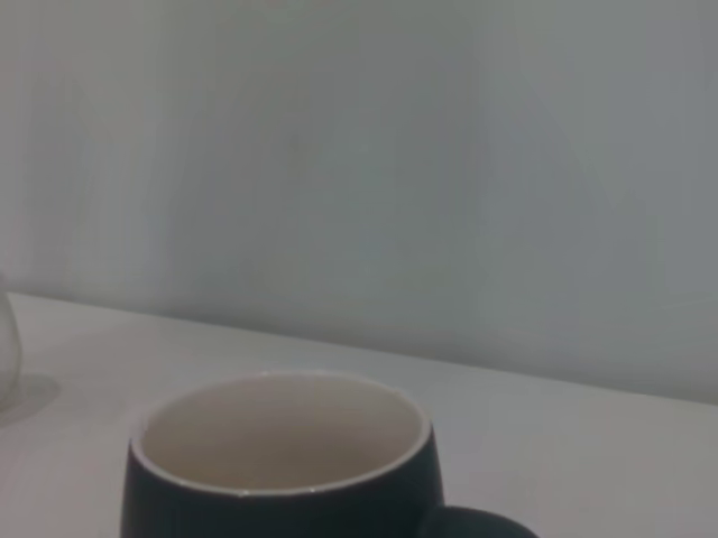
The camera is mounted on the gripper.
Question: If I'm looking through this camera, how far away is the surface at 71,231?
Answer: 63.3 cm

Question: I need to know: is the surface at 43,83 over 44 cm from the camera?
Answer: Yes

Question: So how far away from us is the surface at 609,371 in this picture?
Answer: 46.5 cm

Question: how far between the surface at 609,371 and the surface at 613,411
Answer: 6.7 cm

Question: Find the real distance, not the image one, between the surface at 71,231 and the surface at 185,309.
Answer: 13.7 cm

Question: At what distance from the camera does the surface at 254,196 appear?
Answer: 54.9 cm

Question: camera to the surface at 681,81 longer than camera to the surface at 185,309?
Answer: No

